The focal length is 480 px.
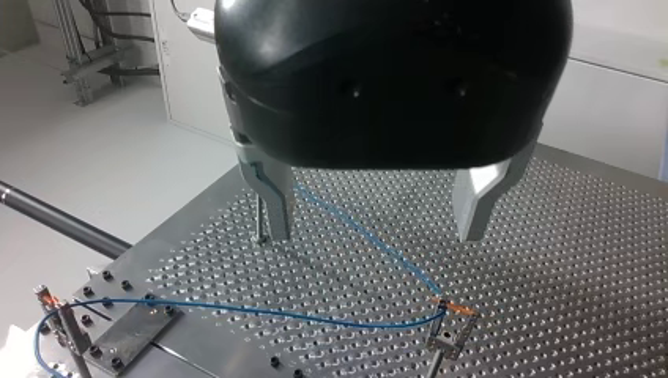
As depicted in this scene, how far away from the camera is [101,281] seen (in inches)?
23.13

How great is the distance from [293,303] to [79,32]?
2.132 meters

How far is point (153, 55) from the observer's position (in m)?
2.249

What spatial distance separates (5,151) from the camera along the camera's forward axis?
1.883 meters

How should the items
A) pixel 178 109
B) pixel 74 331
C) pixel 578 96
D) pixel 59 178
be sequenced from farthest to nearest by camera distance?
1. pixel 178 109
2. pixel 59 178
3. pixel 578 96
4. pixel 74 331

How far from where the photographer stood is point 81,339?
15.27 inches

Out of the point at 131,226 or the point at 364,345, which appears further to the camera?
the point at 131,226

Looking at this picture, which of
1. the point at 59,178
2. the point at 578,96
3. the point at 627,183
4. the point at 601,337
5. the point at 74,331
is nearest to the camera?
the point at 74,331

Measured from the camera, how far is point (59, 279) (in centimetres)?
146.1

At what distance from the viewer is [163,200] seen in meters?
1.751

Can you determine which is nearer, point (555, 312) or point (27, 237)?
point (555, 312)

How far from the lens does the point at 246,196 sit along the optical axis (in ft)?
2.429

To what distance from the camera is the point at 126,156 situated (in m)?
1.924

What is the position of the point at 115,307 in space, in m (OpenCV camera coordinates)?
(-0.261, 0.122, 0.562)

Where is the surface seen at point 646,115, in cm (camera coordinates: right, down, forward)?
(78.6, -22.5, 122.7)

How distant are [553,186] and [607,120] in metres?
0.582

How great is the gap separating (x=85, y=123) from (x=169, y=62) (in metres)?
0.496

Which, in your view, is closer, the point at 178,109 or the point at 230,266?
the point at 230,266

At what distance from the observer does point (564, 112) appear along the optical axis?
4.305ft

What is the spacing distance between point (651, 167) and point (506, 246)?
2.764 feet

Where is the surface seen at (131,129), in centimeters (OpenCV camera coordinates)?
(-89.4, -31.8, 206.7)

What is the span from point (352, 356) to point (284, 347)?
3.06 inches

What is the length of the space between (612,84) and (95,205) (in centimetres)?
166.1
